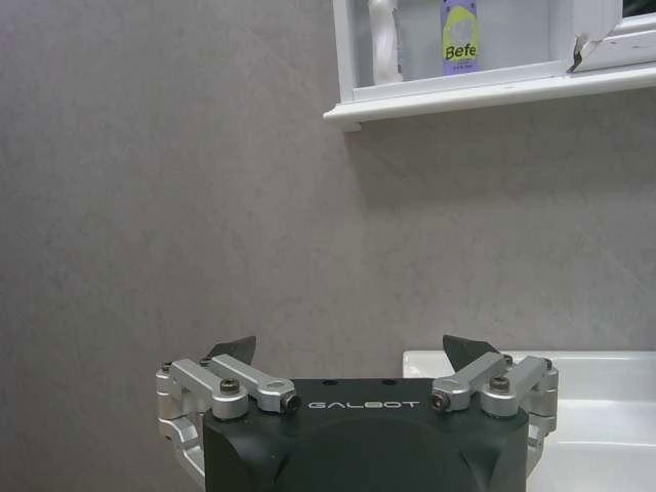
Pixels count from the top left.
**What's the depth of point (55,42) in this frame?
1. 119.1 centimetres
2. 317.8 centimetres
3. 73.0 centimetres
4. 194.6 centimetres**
3

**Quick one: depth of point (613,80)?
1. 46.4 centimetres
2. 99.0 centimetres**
1

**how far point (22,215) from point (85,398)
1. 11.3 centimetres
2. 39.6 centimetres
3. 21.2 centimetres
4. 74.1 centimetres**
2

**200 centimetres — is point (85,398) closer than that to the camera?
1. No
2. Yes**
2

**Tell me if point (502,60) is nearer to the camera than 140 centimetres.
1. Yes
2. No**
1

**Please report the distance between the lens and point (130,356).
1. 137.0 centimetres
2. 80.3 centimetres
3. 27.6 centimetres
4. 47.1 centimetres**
2

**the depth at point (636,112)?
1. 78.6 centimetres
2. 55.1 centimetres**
2

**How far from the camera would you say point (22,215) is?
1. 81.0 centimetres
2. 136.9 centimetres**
1

